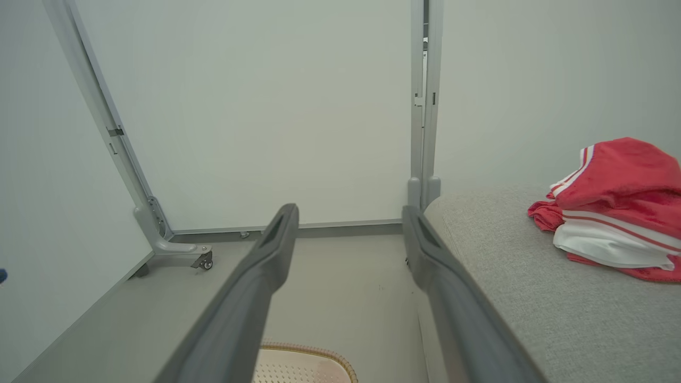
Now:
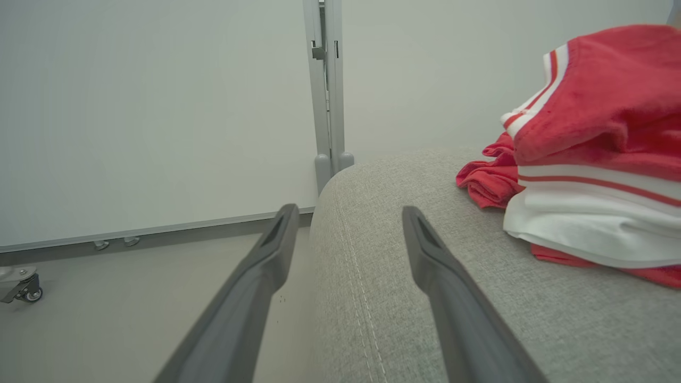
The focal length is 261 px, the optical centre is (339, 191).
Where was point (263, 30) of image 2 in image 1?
[379, 87]
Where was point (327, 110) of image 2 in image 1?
[422, 144]
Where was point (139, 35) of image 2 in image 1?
[295, 94]
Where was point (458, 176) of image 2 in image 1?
[529, 209]
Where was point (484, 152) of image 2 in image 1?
[547, 196]
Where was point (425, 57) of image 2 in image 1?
[509, 101]
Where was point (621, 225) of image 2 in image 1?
[609, 244]
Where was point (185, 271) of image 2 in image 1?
[306, 259]
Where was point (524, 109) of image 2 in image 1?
[563, 182]
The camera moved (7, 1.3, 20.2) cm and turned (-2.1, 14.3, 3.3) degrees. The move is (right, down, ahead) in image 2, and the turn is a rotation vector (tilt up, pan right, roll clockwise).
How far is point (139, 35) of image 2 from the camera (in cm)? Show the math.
In image 1: (295, 94)
Lens distortion: too large to triangulate
Depth ≈ 51.6 cm
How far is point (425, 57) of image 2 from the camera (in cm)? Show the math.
In image 1: (509, 101)
Lens distortion: small
Corrected for the turn = (509, 101) rotated by (2.1, -14.3, -3.3) degrees = (424, 94)
Disparity in y = 94 - 57 = 37 px
Pixels from centre = 94 - 191 = -97 px
Depth = (focal length · move down - pixels from centre · move ahead) / disparity = (261 · 1.3 - (-97) · 20.2) / 37 = (339.3 - (-1959.4)) / 37 = 2298.7 / 37 = 62.1 cm
